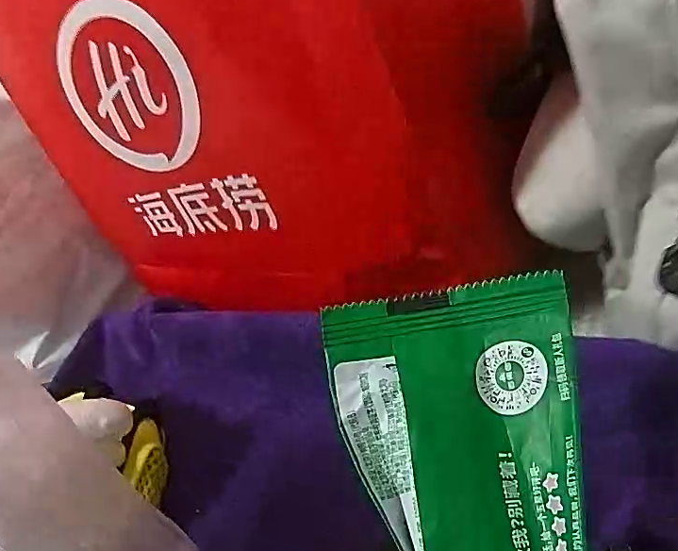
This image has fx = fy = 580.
camera to the surface at (x=136, y=255) distance pls
Roughly is fine. Reply in plain English. Answer: 32 cm from the camera.
camera to the surface at (x=72, y=356) distance pls
Roughly is fine. Reply in plain English. Answer: 33 cm from the camera.
camera to the surface at (x=138, y=390) distance pls
Roughly is fine. Reply in plain English. Answer: 31 cm from the camera.
camera to the surface at (x=539, y=455) distance pls
Roughly is fine. Reply in plain English. Answer: 10 cm from the camera.
